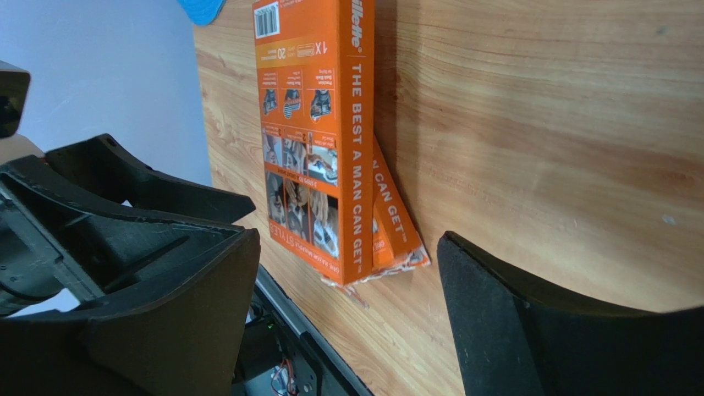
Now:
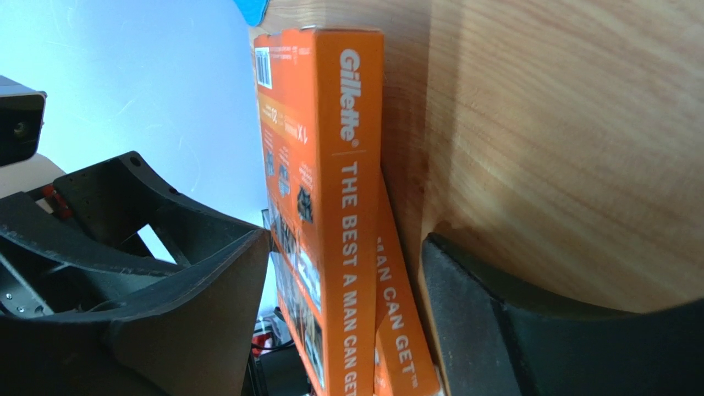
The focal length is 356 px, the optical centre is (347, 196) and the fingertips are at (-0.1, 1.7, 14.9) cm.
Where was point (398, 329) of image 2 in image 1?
[388, 202]
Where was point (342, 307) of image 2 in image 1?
[352, 178]
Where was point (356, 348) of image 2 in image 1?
[361, 217]
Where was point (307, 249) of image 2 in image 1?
[321, 141]
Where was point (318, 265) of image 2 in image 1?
[335, 145]
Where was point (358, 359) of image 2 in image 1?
[362, 227]
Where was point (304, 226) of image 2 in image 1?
[319, 123]
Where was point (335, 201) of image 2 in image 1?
[348, 91]
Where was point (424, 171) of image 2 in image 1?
[396, 82]
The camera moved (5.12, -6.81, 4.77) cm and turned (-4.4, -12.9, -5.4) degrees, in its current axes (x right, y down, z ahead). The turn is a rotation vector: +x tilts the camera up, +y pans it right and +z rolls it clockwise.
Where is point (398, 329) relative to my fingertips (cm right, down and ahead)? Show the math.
Same point in image 1: (388, 202)
Lens distortion: small
Corrected for the turn = (388, 202) rotated by (4.4, 12.9, 5.4) degrees = (473, 182)
Shift in y = 182 − 329 = -147 px
Pixels from centre = 182 − 196 = -14 px
Depth = (focal length × move down − pixels from centre × move ahead) / shift = (356 × (-6.81) − (-14) × 4.77) / (-147) = (-2424.36 − (-66.78)) / (-147) = -2357.58 / (-147) = 16.0 cm
Right of the camera = (x − centre x) × depth / focal length = (398 − 347) × 16.0 / 356 = 2.3 cm
Down from the camera = (y − centre y) × depth / focal length = (329 − 196) × 16.0 / 356 = 6.0 cm
Offset = (right, down, depth) − fingertips = (2.3, 6.0, 16.0) − (-0.1, 1.7, 14.9) = (2.4, 4.3, 1.1) cm
Between the fingers? no
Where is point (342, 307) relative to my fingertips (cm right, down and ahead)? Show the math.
Same point in image 1: (352, 178)
Lens distortion: small
Corrected for the turn = (352, 178) rotated by (4.4, 12.9, 5.4) degrees = (437, 154)
Shift in y = 154 − 307 = -153 px
Pixels from centre = 154 − 196 = -42 px
Depth = (focal length × move down − pixels from centre × move ahead) / shift = (356 × (-6.81) − (-42) × 4.77) / (-153) = (-2424.36 − (-200.34)) / (-153) = -2224.02 / (-153) = 14.5 cm
Right of the camera = (x − centre x) × depth / focal length = (342 − 347) × 14.5 / 356 = -0.2 cm
Down from the camera = (y − centre y) × depth / focal length = (307 − 196) × 14.5 / 356 = 4.5 cm
Offset = (right, down, depth) − fingertips = (-0.2, 4.5, 14.5) − (-0.1, 1.7, 14.9) = (-0.1, 2.8, -0.4) cm
Between the fingers? maybe
